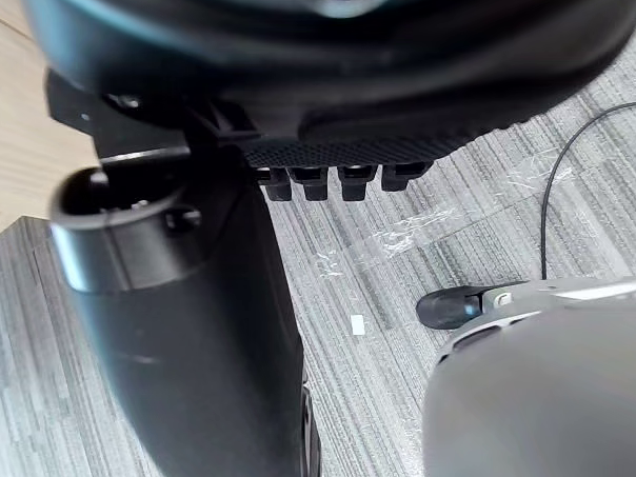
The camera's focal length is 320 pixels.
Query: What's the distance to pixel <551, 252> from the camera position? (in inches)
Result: 21.7 in
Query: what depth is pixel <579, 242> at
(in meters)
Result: 0.539 m
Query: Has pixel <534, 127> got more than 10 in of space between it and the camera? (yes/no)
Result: Yes
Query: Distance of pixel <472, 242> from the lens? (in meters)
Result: 0.593 m
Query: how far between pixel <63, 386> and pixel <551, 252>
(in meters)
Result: 1.223 m
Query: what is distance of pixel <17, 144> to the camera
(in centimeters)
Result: 38.2 cm
